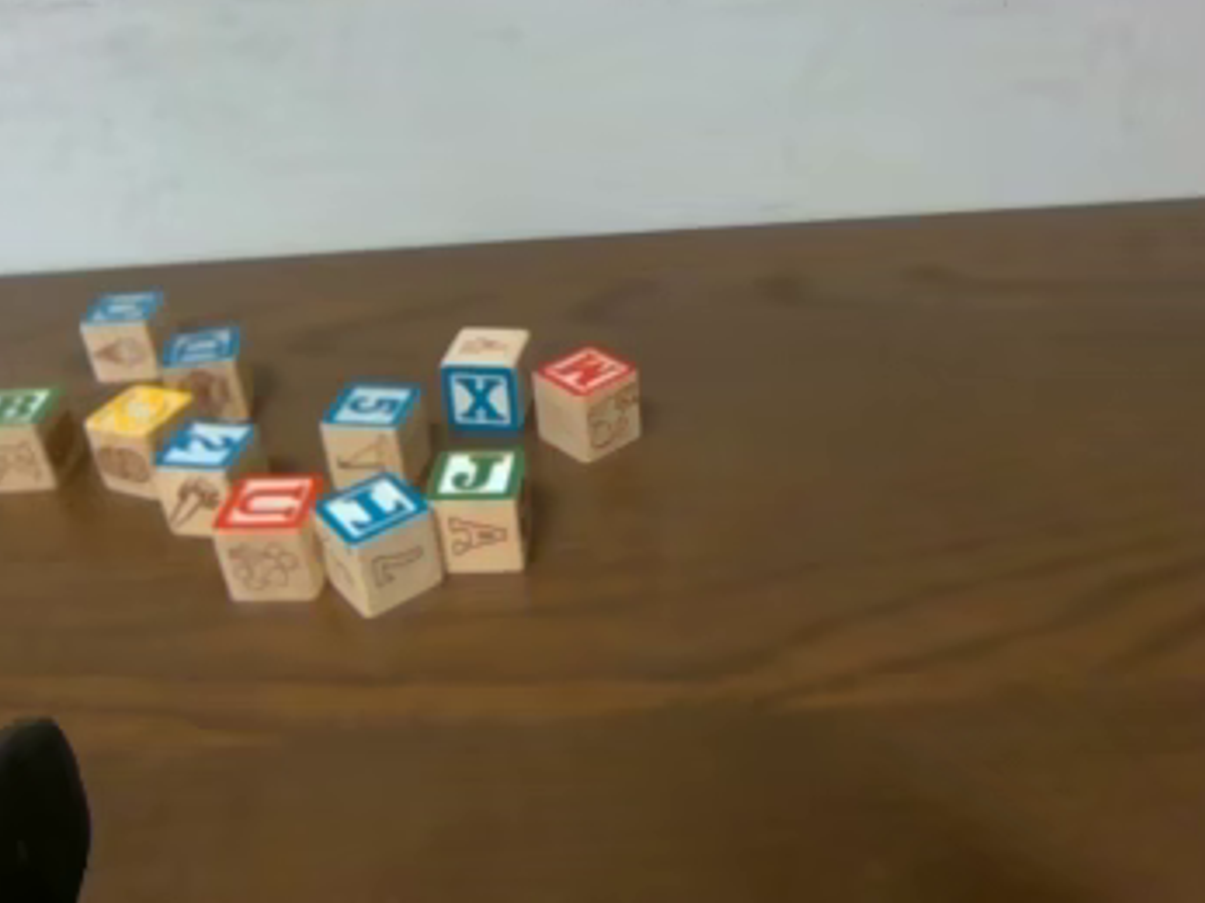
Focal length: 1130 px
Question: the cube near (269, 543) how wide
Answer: 3.2 cm.

